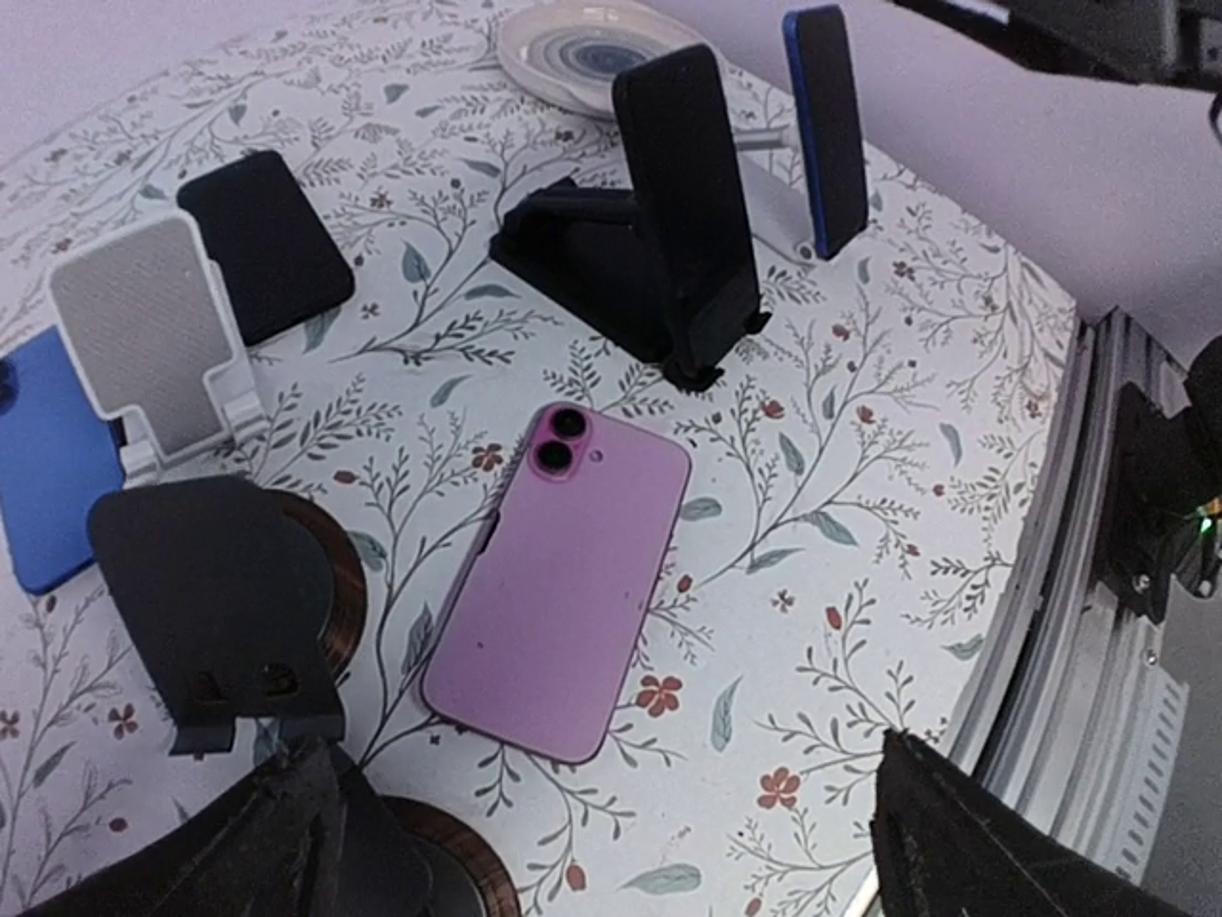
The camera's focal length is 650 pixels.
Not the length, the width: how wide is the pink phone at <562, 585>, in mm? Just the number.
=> 68
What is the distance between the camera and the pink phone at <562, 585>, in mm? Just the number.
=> 248
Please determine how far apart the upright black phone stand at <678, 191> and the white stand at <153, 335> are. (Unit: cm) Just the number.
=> 21.7
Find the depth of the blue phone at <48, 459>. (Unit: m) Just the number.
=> 0.228
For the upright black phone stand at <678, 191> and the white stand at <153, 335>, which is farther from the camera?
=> upright black phone stand
